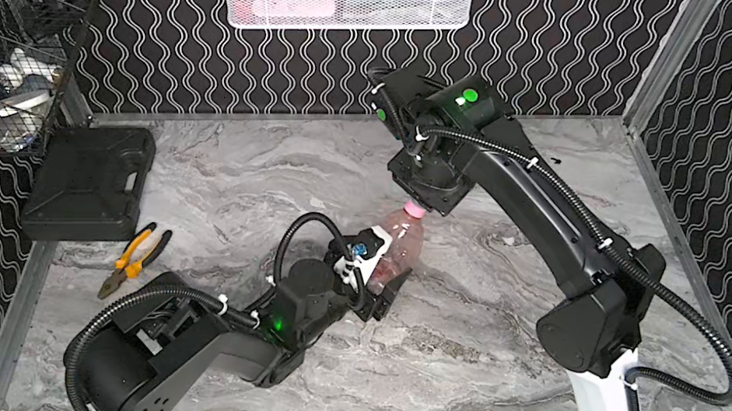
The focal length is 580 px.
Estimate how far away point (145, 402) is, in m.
0.48
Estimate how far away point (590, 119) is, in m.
1.24
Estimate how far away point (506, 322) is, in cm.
94.7
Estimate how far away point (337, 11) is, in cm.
91.7
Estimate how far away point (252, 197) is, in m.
1.10
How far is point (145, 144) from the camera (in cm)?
111.5
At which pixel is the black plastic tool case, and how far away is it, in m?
(85, 182), 1.058 m
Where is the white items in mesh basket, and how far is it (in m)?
(12, 118), 0.751 m
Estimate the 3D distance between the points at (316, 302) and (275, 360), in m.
0.08
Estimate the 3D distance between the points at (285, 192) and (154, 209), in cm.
24.7
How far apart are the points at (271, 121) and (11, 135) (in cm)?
56.0
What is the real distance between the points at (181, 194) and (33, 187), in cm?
26.1
